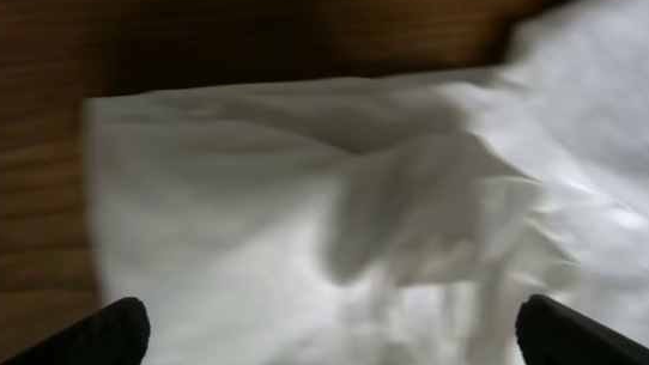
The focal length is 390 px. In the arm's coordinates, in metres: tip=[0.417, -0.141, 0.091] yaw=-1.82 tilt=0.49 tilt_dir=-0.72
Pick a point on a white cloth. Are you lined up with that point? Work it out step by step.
White cloth: at (327, 245)
Where the gripper would land: (289, 247)
Error right in the picture: about 0.017 m
Error up in the picture: about 0.000 m
Picture right, in the arm's axes = (cos(yaw), sin(yaw)) = (cos(-1.82), sin(-1.82)) = (-0.247, -0.969)
Picture up, in the arm's axes = (-sin(yaw), cos(yaw)) = (0.969, -0.247)
Move = error right * picture right + error up * picture up = 0.017 * (-0.247, -0.969) + 0.000 * (0.969, -0.247) = (-0.004, -0.016) m
New position = tip + move = (0.417, -0.141) + (-0.004, -0.016) = (0.413, -0.157) m
Length of the move = sqrt((-0.004)^2 + (-0.016)^2) = 0.016 m
Lined up (within 0.02 m)? 0.016 < 0.02, so yes
